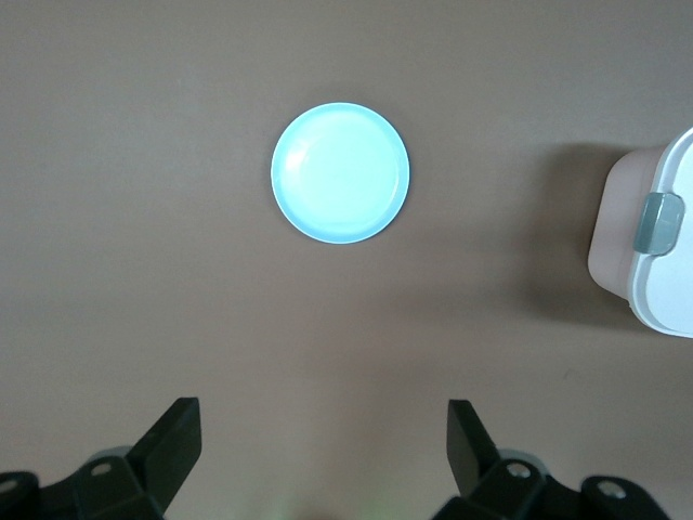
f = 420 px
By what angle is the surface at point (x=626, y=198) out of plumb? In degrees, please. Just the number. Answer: 10
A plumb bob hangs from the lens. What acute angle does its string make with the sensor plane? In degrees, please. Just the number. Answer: 80
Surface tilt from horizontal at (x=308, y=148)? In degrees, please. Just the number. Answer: 4
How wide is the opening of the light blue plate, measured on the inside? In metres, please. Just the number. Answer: 0.172
